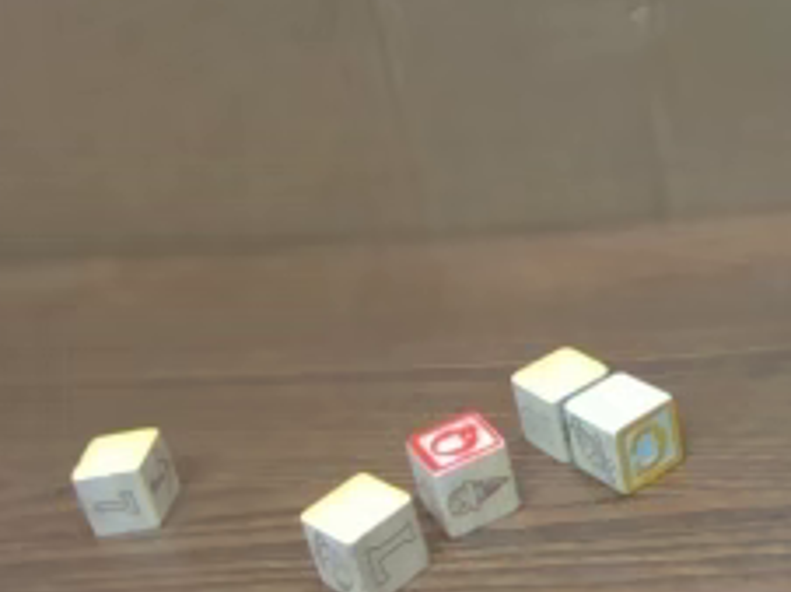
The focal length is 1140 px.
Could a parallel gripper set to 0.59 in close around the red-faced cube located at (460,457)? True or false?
false
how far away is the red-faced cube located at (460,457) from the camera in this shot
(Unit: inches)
16.4 in
